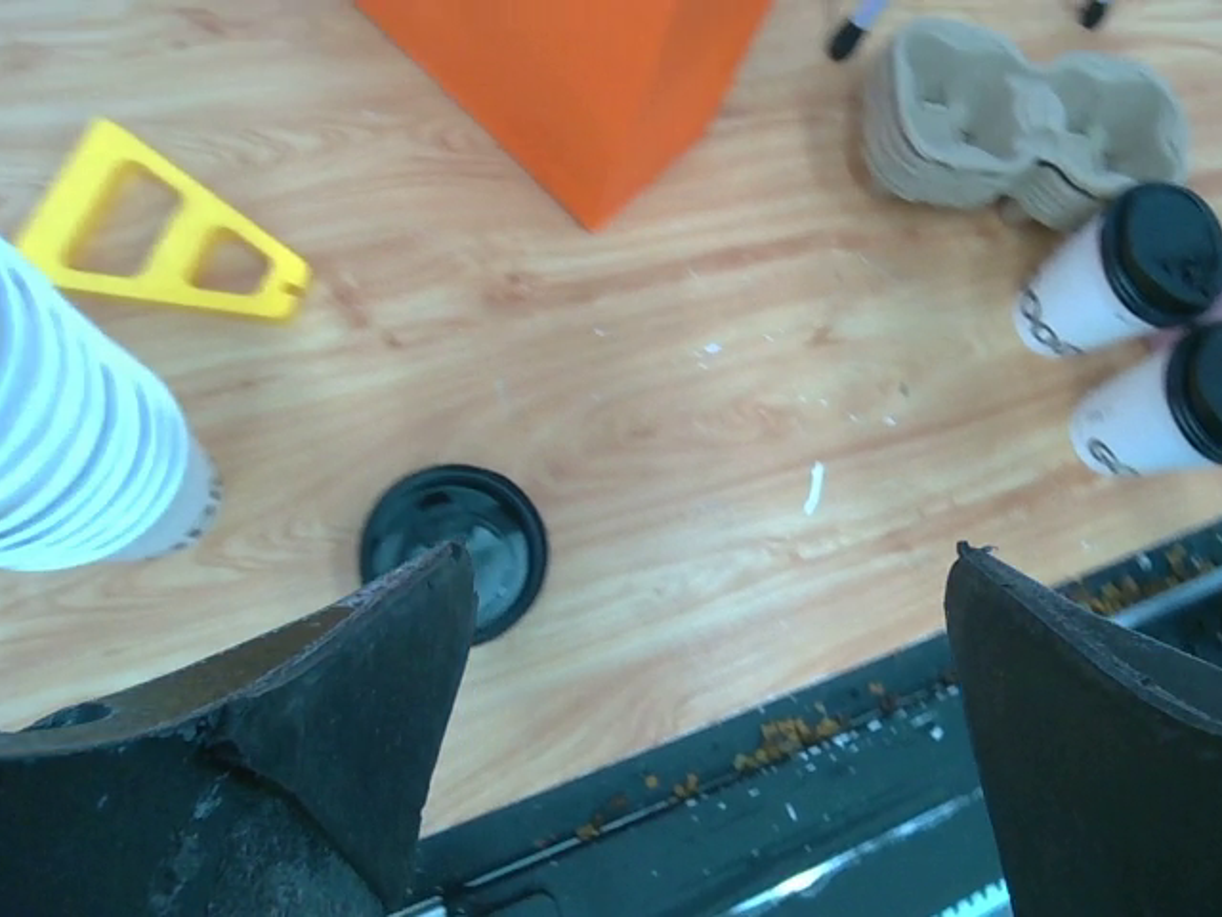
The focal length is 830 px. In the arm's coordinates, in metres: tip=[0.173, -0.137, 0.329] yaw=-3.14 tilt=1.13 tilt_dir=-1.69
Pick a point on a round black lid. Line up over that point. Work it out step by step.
Round black lid: pixel (457, 505)
Where the gripper would land: (558, 625)
Error right in the image ≈ -0.057 m
Error up in the image ≈ 0.058 m
Image right, in the arm's axes = (cos(yaw), sin(yaw)) = (cos(-3.14), sin(-3.14)) = (-1.000, -0.002)
Image up, in the arm's axes = (-sin(yaw), cos(yaw)) = (0.002, -1.000)
Move = error right * image right + error up * image up = -0.057 * (-1.000, -0.002) + 0.058 * (0.002, -1.000) = (0.057, -0.058) m
Goal = tip + move = (0.173, -0.137) + (0.057, -0.058) = (0.230, -0.195) m
Distance to move = sqrt(0.057^2 + (-0.058)^2) = 0.081 m
Lined up before the move (within 0.02 m)? 0.081 >= 0.02, so no
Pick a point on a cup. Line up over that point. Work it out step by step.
Cup: pixel (1200, 409)
Where the gripper would land: (558, 625)
Error right in the image ≈ 0.346 m
Error up in the image ≈ 0.125 m
Image right, in the arm's axes = (cos(yaw), sin(yaw)) = (cos(-3.14), sin(-3.14)) = (-1.000, -0.002)
Image up, in the arm's axes = (-sin(yaw), cos(yaw)) = (0.002, -1.000)
Move = error right * image right + error up * image up = 0.346 * (-1.000, -0.002) + 0.125 * (0.002, -1.000) = (-0.346, -0.126) m
Goal = tip + move = (0.173, -0.137) + (-0.346, -0.126) = (-0.173, -0.263) m
Distance to move = sqrt((-0.346)^2 + (-0.126)^2) = 0.368 m
Lined up before the move (within 0.02 m)? 0.368 >= 0.02, so no
